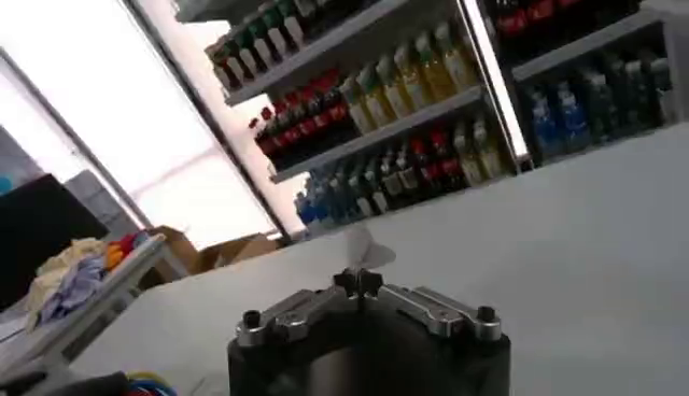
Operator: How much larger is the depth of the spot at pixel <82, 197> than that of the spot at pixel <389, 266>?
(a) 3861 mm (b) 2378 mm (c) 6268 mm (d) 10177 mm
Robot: (b) 2378 mm
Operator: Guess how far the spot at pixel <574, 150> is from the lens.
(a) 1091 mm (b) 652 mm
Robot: (a) 1091 mm
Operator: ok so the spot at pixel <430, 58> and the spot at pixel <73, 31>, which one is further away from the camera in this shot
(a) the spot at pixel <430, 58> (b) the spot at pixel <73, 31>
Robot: (b) the spot at pixel <73, 31>
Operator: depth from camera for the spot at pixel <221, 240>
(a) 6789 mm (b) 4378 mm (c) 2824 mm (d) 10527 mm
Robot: (c) 2824 mm
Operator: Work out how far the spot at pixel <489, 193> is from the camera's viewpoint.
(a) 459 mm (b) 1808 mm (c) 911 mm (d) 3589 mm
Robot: (a) 459 mm
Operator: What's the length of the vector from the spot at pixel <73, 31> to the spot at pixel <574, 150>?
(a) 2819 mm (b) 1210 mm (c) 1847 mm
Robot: (a) 2819 mm
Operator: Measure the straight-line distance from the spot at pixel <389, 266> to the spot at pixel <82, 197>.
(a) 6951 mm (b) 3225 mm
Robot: (b) 3225 mm
